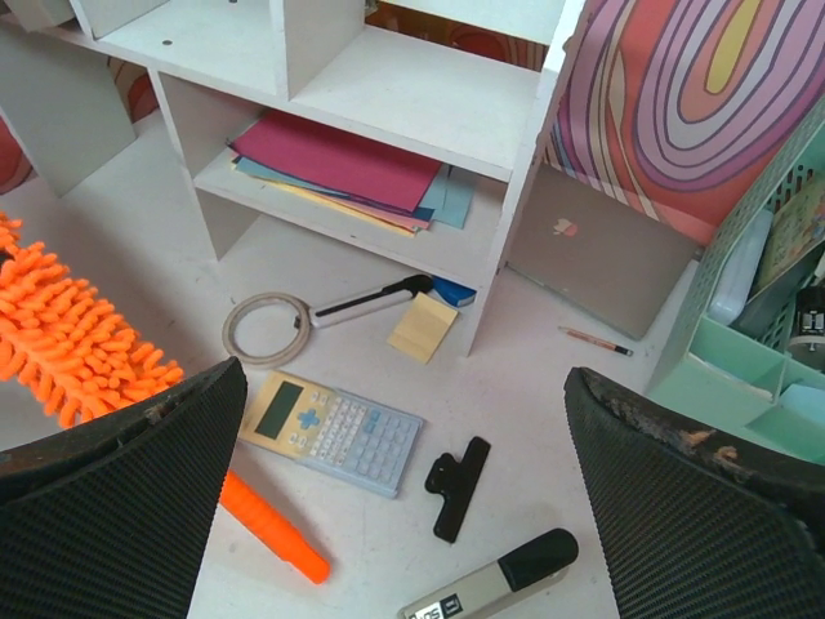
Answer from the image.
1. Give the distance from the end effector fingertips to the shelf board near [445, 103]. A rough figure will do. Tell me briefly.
I estimate 324 millimetres.
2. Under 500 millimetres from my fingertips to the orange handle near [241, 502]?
Yes.
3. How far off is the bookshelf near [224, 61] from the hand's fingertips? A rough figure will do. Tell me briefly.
Close to 386 millimetres.
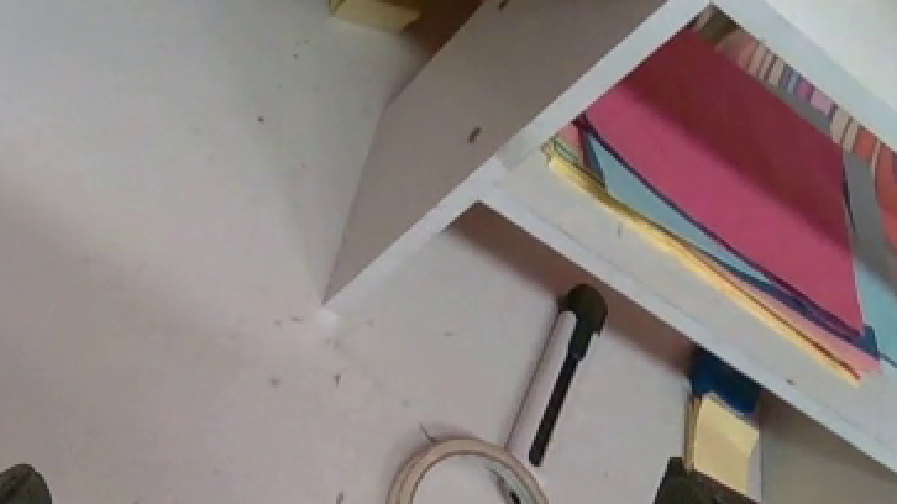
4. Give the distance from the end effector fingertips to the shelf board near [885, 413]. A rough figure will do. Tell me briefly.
I estimate 445 millimetres.
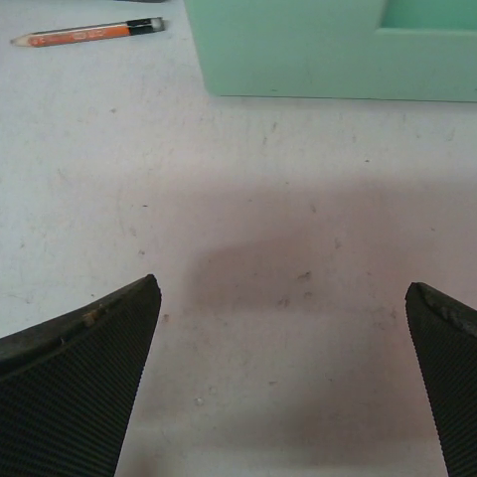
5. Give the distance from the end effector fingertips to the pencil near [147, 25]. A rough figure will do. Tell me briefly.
I estimate 182 millimetres.
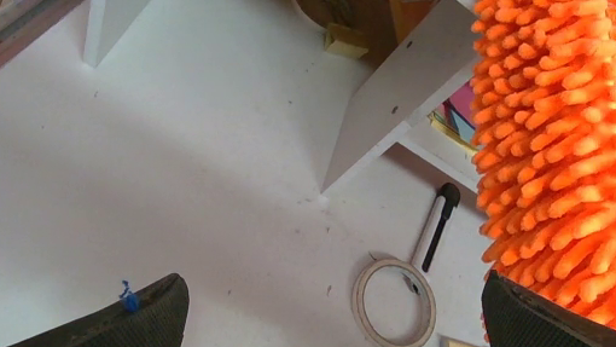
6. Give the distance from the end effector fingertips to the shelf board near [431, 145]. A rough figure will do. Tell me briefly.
I estimate 293 millimetres.
